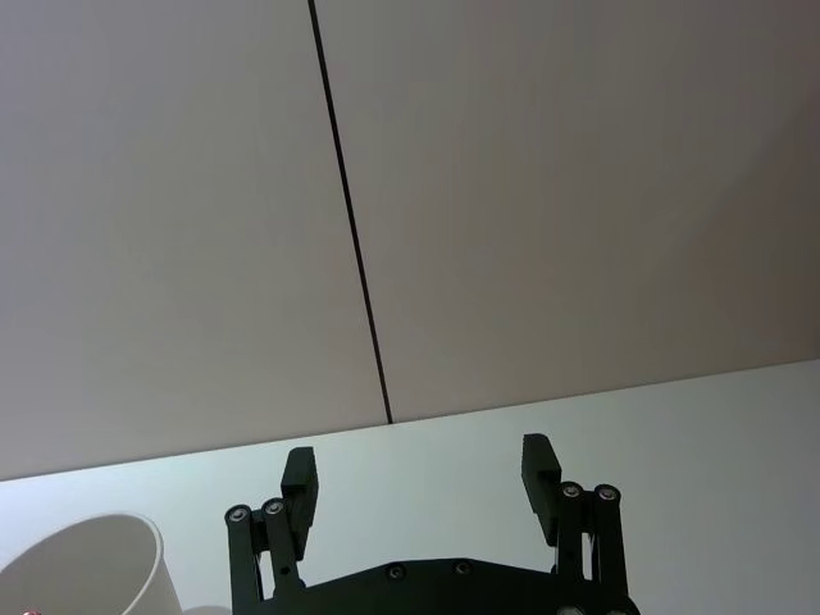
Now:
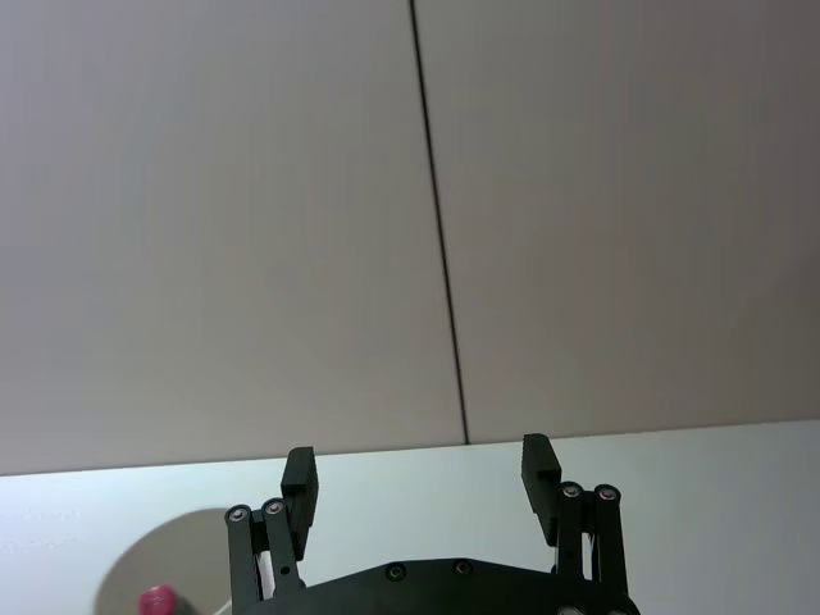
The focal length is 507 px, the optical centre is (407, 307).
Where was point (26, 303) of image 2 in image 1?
out of view
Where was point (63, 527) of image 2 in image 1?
out of view
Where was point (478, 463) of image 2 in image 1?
[401, 441]
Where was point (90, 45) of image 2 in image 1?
out of view
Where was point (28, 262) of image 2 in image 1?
out of view
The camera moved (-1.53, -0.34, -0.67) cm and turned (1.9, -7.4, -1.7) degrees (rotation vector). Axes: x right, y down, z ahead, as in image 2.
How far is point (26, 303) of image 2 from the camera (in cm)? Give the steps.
Same point in image 1: out of view, so can't triangulate
Depth ≈ 45.6 cm
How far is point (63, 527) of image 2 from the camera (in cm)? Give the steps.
Same point in image 1: out of view, so can't triangulate
Depth ≈ 46.1 cm
